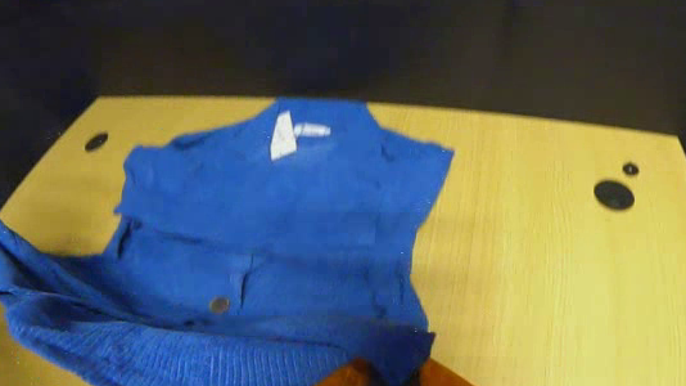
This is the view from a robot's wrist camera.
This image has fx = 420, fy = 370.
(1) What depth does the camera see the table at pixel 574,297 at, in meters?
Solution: 0.369 m
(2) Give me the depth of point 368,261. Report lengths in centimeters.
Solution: 45.0 cm
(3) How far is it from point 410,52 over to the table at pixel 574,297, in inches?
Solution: 15.2 in
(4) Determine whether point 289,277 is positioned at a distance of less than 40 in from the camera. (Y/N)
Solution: Y
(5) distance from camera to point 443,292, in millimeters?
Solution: 407 mm
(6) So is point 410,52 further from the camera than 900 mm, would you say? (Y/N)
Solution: N
